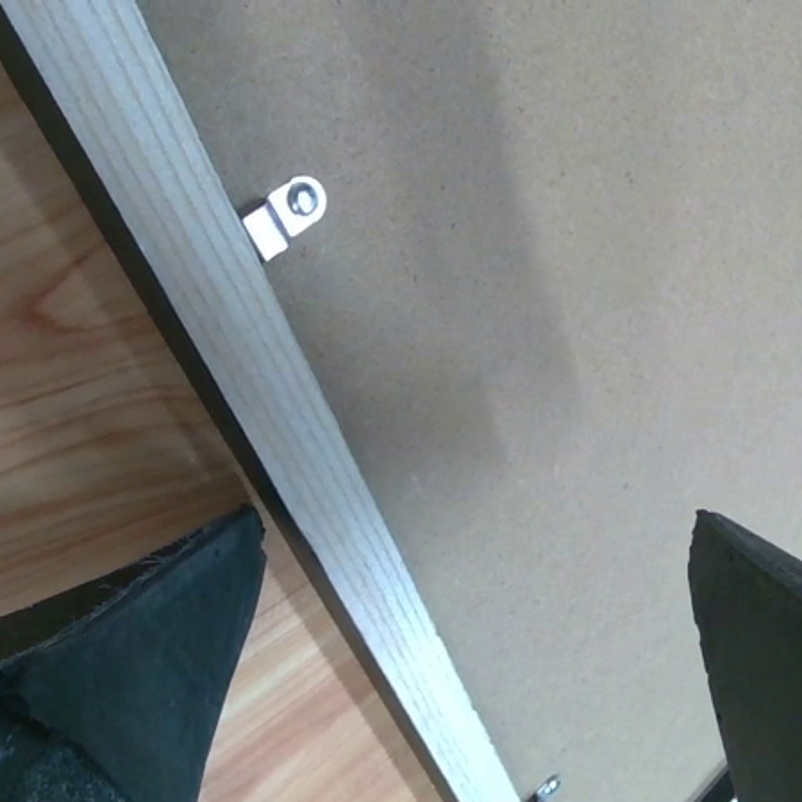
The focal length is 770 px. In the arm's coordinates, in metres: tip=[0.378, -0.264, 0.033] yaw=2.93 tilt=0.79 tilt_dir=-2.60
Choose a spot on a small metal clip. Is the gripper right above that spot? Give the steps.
Small metal clip: pixel (290, 213)
Going straight down, the gripper lands at: (401, 483)
Gap right in the picture ≈ -0.023 m
Gap up in the picture ≈ 0.058 m
Picture right, in the arm's axes = (cos(yaw), sin(yaw)) = (cos(2.93), sin(2.93)) = (-0.978, 0.210)
Picture up, in the arm's axes = (-sin(yaw), cos(yaw)) = (-0.210, -0.978)
Move = gap right · picture right + gap up · picture up = -0.023 · (-0.978, 0.210) + 0.058 · (-0.210, -0.978) = (0.010, -0.062) m
Target = tip + move = (0.378, -0.264) + (0.010, -0.062) = (0.388, -0.326) m
Distance to move = √(0.010² + (-0.062)²) = 0.063 m
Lined up (within 0.02 m)? 0.063 ≥ 0.02, so no
